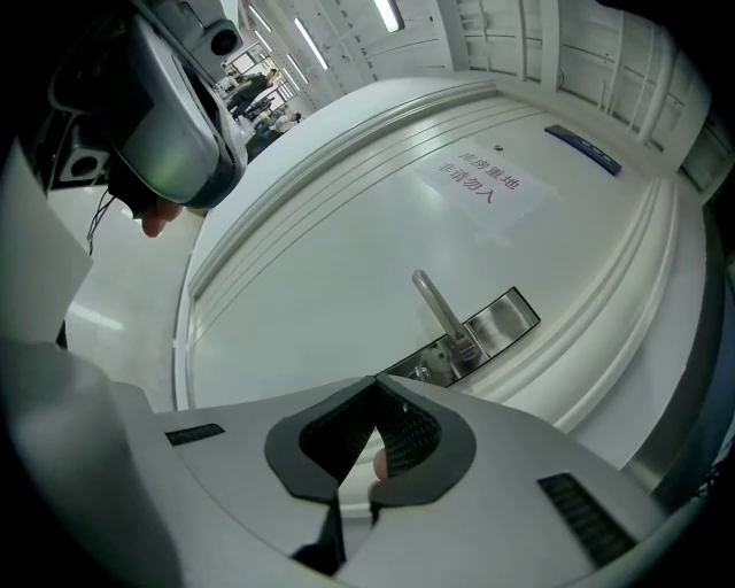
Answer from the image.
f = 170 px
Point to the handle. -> x=439, y=307
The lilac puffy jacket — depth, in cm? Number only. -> not visible
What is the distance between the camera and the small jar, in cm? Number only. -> can't see any small jar
